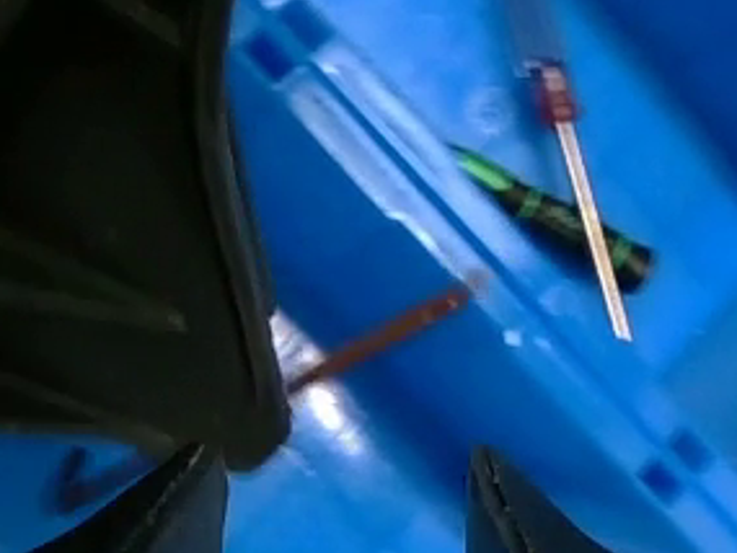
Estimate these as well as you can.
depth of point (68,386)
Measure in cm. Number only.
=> 14.8
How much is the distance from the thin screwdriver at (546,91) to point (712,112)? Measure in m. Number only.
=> 0.069
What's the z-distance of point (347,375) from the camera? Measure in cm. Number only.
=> 33.3
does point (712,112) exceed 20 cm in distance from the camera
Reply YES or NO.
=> YES.
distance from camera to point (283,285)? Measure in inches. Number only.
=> 13.0
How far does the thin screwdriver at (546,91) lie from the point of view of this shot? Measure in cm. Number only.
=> 34.4
